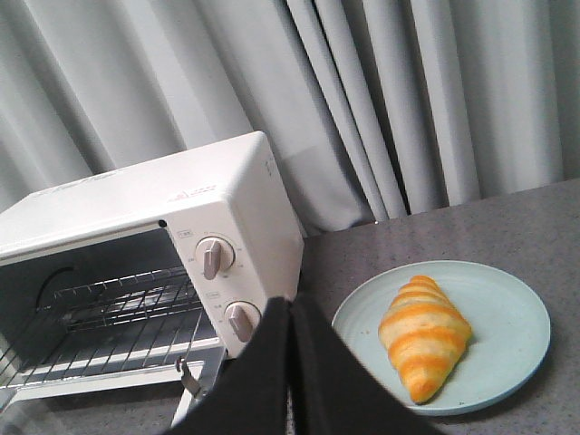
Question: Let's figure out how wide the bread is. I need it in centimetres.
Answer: 7.7 cm

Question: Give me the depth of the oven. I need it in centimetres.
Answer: 44.3 cm

